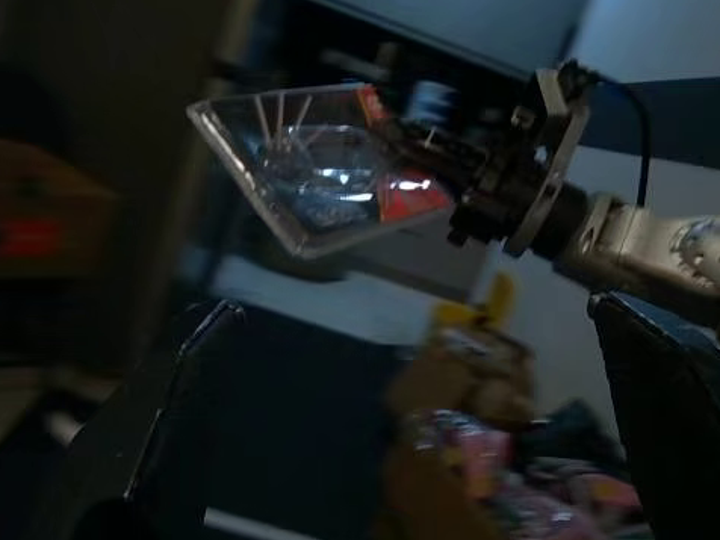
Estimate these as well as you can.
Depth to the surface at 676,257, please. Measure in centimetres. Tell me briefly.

From the viewpoint of this photo, the surface at 676,257 is 34.4 cm away.

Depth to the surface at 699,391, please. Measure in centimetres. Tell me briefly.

From the viewpoint of this photo, the surface at 699,391 is 7.6 cm away.

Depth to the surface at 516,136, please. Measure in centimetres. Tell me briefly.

From the viewpoint of this photo, the surface at 516,136 is 34.5 cm away.

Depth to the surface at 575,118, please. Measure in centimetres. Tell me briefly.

From the viewpoint of this photo, the surface at 575,118 is 32.4 cm away.

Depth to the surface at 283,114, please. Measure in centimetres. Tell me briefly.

From the viewpoint of this photo, the surface at 283,114 is 34.6 cm away.

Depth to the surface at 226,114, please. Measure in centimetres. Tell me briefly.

From the viewpoint of this photo, the surface at 226,114 is 32.9 cm away.

